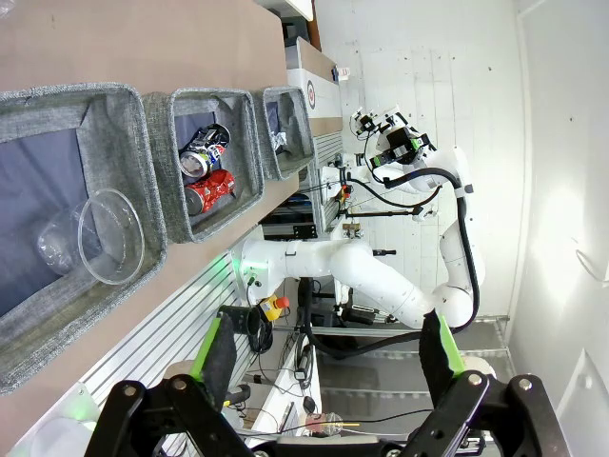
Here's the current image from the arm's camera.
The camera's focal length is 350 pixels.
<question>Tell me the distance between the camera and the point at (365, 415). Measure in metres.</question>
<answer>2.93</answer>
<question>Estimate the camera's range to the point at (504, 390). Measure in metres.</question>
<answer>0.09</answer>
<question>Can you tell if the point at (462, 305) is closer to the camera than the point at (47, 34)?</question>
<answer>No.</answer>
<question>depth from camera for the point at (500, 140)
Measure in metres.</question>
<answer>3.32</answer>
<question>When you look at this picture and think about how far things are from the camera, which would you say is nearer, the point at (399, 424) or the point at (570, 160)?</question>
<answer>point at (570, 160)</answer>
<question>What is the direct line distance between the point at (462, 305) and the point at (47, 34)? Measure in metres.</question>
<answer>1.02</answer>
